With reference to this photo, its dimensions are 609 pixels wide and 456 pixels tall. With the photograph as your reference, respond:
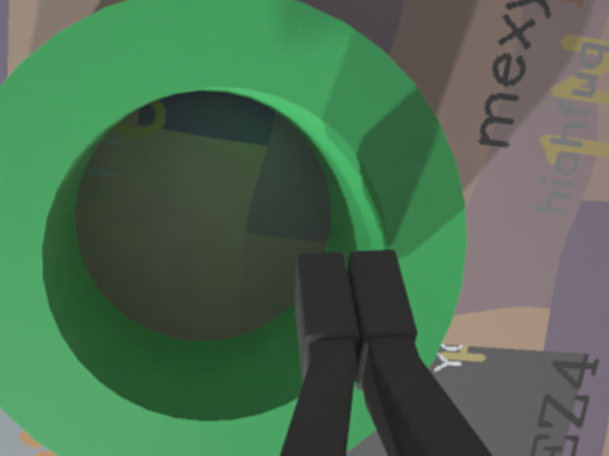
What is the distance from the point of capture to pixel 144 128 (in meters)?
0.166

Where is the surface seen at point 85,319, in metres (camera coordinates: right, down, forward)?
(-0.055, 0.023, 0.147)

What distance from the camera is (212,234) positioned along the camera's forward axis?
0.177 m

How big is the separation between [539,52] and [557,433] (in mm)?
133

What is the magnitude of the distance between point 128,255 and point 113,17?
0.077 metres

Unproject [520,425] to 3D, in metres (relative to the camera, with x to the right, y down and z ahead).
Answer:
(0.076, 0.070, 0.217)

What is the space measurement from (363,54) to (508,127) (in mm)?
82

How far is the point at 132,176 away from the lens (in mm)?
168

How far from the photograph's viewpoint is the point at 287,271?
0.607 ft

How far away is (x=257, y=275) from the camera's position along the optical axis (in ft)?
0.601

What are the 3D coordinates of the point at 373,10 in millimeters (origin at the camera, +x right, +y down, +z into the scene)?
(20, -63, 174)

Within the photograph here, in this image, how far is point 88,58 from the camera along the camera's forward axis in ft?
0.379

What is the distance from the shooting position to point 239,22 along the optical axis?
0.121m

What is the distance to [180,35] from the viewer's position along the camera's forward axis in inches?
4.67

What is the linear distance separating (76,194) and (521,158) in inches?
5.40

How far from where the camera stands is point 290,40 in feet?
0.406
